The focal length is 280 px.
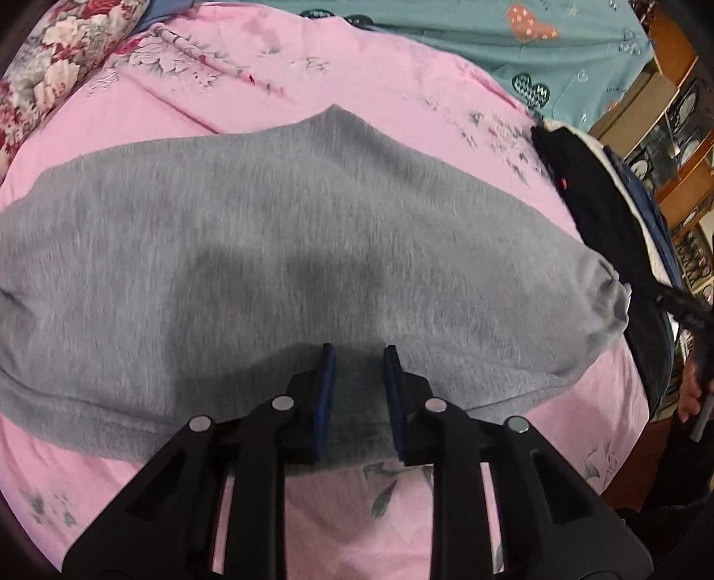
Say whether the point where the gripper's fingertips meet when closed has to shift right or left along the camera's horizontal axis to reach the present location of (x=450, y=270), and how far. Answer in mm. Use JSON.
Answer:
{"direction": "right", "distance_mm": 57}

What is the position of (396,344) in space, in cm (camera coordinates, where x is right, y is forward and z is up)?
(1.9, 13.3, -3.0)

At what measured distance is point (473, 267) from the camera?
0.17 m

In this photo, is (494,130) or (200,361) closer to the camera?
(200,361)

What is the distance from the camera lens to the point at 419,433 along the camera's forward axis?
6.9 centimetres

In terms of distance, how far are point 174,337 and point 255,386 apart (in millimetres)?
42

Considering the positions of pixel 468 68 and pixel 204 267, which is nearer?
pixel 204 267

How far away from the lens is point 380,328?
0.439 feet

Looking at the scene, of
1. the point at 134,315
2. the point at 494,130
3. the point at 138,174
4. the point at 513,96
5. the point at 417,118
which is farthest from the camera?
the point at 513,96

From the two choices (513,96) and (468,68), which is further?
(513,96)

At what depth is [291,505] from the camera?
0.287 feet

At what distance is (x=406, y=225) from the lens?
16.6 centimetres

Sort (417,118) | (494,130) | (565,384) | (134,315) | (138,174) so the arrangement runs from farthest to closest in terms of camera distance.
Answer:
(494,130)
(417,118)
(565,384)
(138,174)
(134,315)

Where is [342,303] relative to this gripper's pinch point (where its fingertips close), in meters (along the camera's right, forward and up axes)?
(-0.007, 0.002, 0.025)

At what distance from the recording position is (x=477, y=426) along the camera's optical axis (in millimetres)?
65

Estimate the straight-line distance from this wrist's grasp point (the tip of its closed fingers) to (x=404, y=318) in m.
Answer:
0.03

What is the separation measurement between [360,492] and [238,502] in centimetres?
8.2

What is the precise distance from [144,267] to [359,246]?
113 millimetres

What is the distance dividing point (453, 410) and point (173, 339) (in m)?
0.11

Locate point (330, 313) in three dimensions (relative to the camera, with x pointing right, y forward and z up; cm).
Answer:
(-1.3, 12.9, -1.4)

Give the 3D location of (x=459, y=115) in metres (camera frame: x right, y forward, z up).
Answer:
(0.162, 0.353, 0.266)

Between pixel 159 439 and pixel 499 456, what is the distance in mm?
125

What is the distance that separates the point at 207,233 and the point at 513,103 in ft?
2.42

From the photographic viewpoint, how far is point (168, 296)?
0.10 metres

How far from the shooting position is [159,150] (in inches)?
5.03

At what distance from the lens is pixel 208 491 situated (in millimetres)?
45

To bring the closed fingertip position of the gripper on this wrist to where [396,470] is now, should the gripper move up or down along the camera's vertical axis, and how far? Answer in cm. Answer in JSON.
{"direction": "down", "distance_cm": 5.5}
